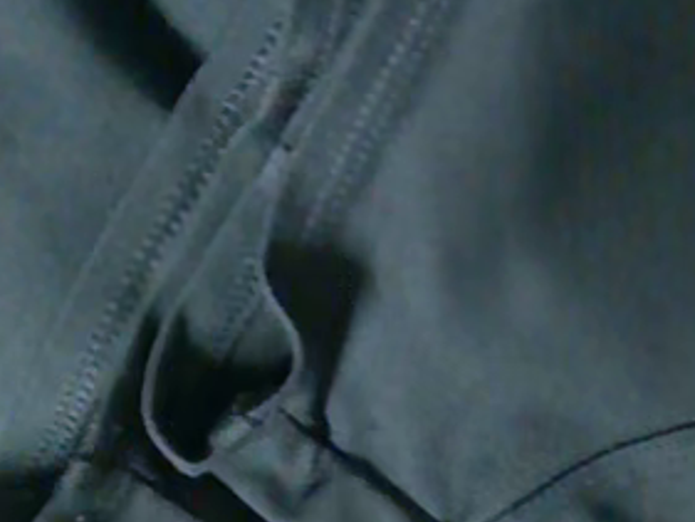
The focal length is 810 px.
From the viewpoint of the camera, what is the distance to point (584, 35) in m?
0.128

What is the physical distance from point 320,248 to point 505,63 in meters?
0.044

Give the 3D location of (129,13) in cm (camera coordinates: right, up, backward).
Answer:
(-3.7, 4.2, -14.1)

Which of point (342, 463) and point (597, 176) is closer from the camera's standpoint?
point (597, 176)

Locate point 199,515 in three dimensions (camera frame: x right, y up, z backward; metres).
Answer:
(-0.029, -0.050, -0.156)

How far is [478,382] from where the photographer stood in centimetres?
14.7

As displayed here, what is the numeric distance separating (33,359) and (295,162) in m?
0.059

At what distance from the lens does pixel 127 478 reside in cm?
15.2

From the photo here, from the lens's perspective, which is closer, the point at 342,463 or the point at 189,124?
the point at 189,124

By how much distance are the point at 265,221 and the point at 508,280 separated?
1.69 inches

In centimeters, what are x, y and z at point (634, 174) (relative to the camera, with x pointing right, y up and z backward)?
(4.8, 1.5, -13.3)

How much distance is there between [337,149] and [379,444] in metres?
0.058

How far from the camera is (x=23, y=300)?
14.3 cm

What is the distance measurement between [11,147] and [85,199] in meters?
0.015

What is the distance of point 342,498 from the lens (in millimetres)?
157

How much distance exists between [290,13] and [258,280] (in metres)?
0.045

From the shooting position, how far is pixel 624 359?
5.57 inches

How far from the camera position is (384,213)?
0.139 metres

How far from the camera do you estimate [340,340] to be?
14.7cm

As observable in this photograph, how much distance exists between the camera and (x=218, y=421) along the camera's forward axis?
15.0 cm
